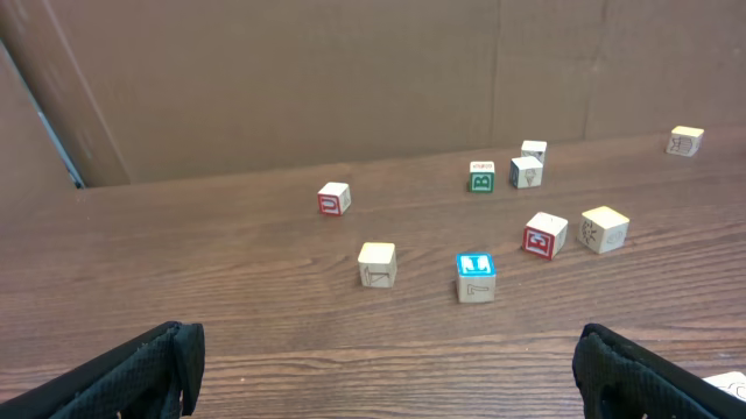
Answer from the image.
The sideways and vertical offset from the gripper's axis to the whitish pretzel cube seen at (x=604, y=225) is 21.4 cm right and 9.4 cm down.
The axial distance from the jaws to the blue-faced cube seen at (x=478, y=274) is 18.5 cm.
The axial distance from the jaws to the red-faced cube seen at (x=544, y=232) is 23.6 cm.
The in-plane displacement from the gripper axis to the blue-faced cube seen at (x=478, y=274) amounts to 8.6 cm right and 11.1 cm down.
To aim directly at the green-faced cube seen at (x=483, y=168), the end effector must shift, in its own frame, down.
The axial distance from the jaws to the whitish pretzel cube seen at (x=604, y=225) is 23.8 cm.
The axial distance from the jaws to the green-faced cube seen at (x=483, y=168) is 38.0 cm.
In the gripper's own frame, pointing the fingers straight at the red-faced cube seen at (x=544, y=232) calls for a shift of 15.9 cm right and 10.0 cm down.
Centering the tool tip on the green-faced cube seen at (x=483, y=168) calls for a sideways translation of 13.6 cm right.
